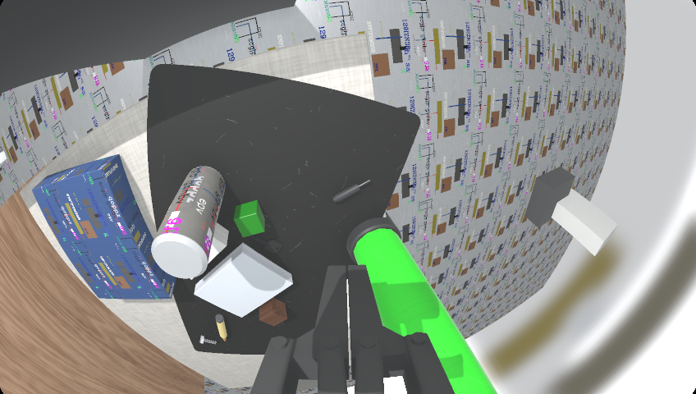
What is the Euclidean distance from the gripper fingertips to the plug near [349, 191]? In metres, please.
approx. 0.219 m
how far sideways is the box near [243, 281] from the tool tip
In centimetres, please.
left 15.9 cm
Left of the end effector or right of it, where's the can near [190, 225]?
left
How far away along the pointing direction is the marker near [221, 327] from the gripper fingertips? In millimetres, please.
approx. 241 mm
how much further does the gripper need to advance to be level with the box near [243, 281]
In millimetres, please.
approx. 207 mm
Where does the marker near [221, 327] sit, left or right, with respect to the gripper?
left
